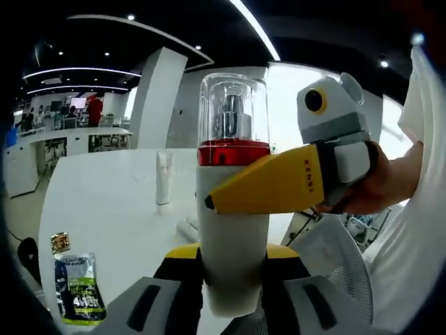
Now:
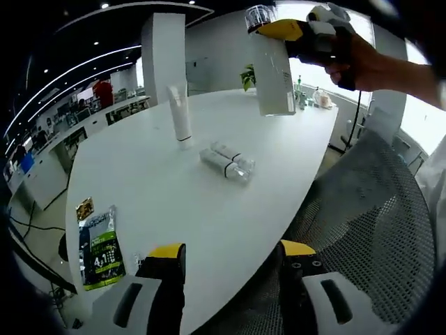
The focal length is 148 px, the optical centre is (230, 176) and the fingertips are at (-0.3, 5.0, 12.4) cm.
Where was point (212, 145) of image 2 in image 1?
[188, 218]
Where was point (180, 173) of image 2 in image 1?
[157, 239]
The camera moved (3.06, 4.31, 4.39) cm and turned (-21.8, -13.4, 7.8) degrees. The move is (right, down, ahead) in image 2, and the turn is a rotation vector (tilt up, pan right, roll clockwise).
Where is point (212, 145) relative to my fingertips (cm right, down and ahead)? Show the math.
In image 1: (188, 218)
Lens distortion: too large to triangulate
Depth by eye ~ 35.6 cm
Right of the camera ~ -4.4 cm
Down from the camera ~ -7.7 cm
Offset = (right, down, depth) - fingertips = (-4.4, -7.7, 35.6) - (-0.3, 5.0, 12.4) = (-4.1, -12.7, 23.2) cm
Would closing now pinch that exact spot? no
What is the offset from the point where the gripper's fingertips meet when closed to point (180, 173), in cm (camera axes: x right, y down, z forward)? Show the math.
In image 1: (157, 239)
Lens distortion: too large to triangulate
Depth by eye ~ 31.6 cm
Right of the camera ~ -11.1 cm
Down from the camera ~ -0.8 cm
Offset = (right, down, depth) - fingertips = (-11.1, -0.8, 31.6) - (-0.3, 5.0, 12.4) = (-10.8, -5.8, 19.2) cm
Would closing now pinch that exact spot? no
